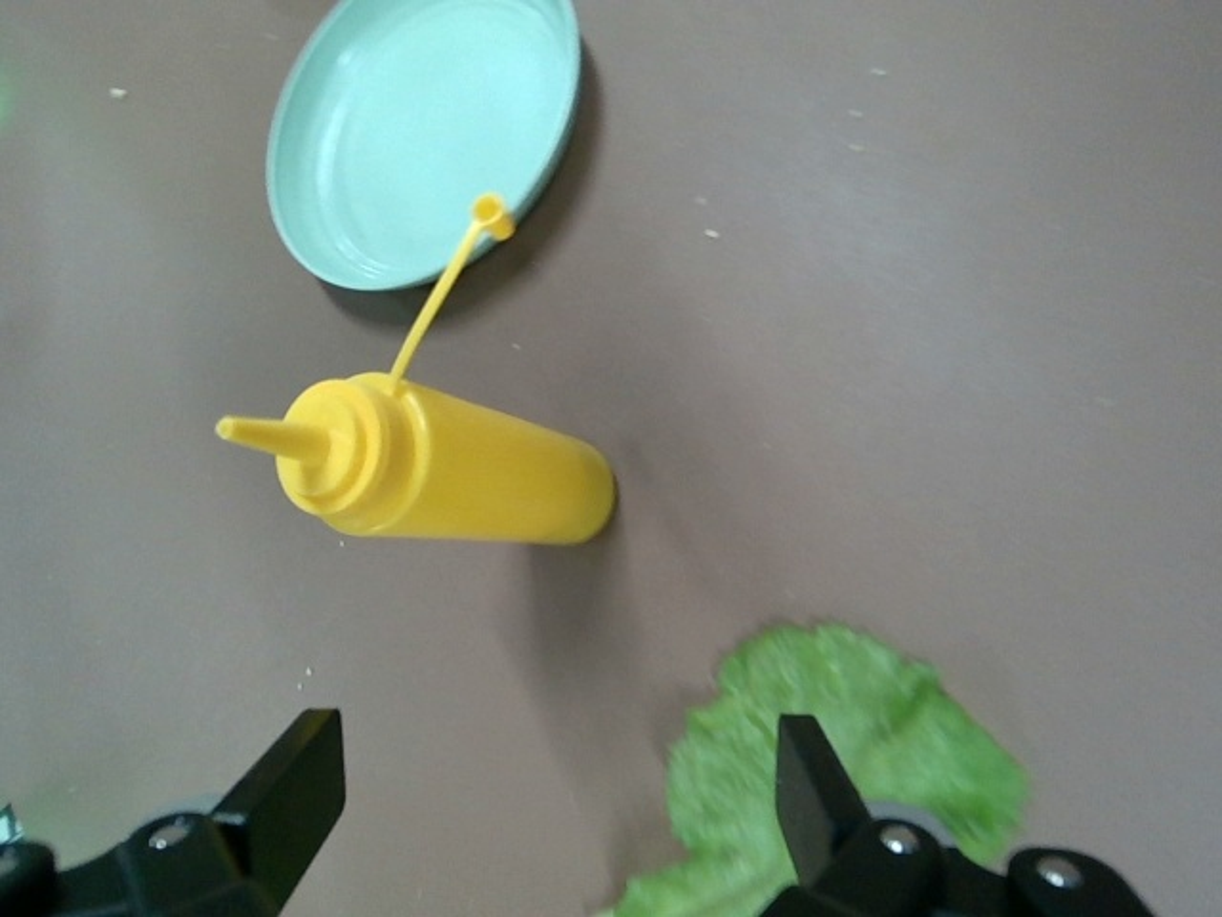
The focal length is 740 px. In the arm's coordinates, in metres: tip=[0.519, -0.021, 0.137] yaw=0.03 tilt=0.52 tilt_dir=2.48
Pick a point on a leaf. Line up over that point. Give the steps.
Leaf: at (883, 732)
Spot straight below the gripper: (731, 679)
Gap right in the picture ≈ 0.056 m
Gap up in the picture ≈ -0.017 m
Picture right, in the arm's axes = (cos(yaw), sin(yaw)) = (cos(0.03), sin(0.03)) = (1.000, 0.030)
Picture up, in the arm's axes = (-sin(yaw), cos(yaw)) = (-0.030, 1.000)
Move = gap right × picture right + gap up × picture up = 0.056 × (1.000, 0.030) + (-0.017) × (-0.030, 1.000) = (0.057, -0.015) m
Goal = tip + move = (0.519, -0.021) + (0.057, -0.015) = (0.576, -0.036) m
Length of the move = √(0.057² + (-0.015)²) = 0.059 m
Lined up to begin with (within 0.02 m)? 0.059 ≥ 0.02, so no
